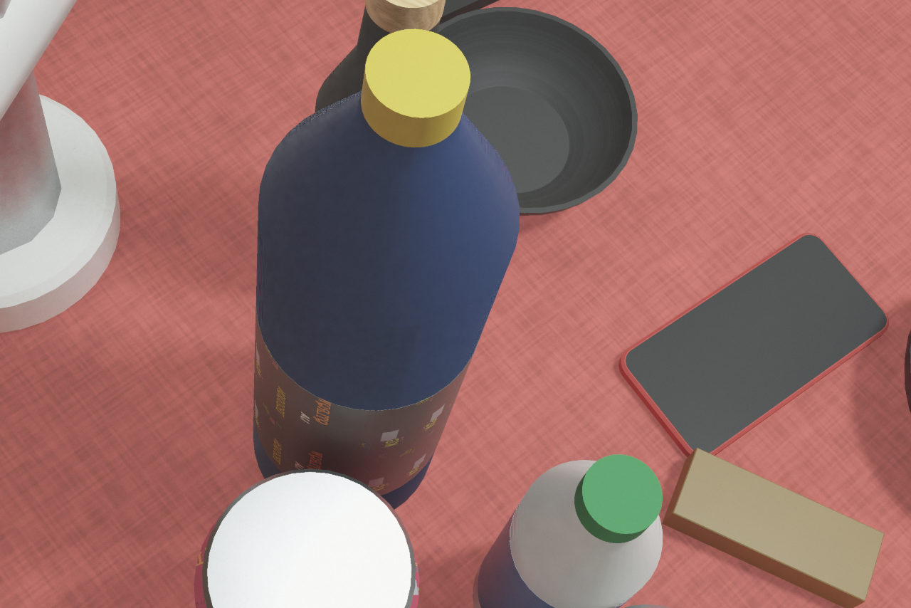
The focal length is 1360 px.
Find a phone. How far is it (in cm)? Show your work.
Pixel: (753, 345)
Edge pixels: (715, 290), (793, 398)
Apparent span = √((793 - 715)² + (398 - 290)²) = 133 px
Physical span ≈ 6.9 cm
Depth = focal length × physical span / apparent span = 1360 × 6.9 / 133 = 70.6 cm
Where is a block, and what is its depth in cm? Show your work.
Pixel: (774, 529)
Edge pixels: (676, 484), (872, 574)
Apparent span = √((872 - 676)² + (574 - 484)²) = 216 px
Physical span ≈ 10.2 cm
Depth = focal length × physical span / apparent span = 1360 × 10.2 / 216 = 64.2 cm
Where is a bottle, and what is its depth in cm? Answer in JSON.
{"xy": [576, 539], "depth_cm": 51.0}
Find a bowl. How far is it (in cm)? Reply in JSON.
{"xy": [546, 104], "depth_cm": 75.8}
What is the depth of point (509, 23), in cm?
74.7
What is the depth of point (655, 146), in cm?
76.1
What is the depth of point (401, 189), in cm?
40.6
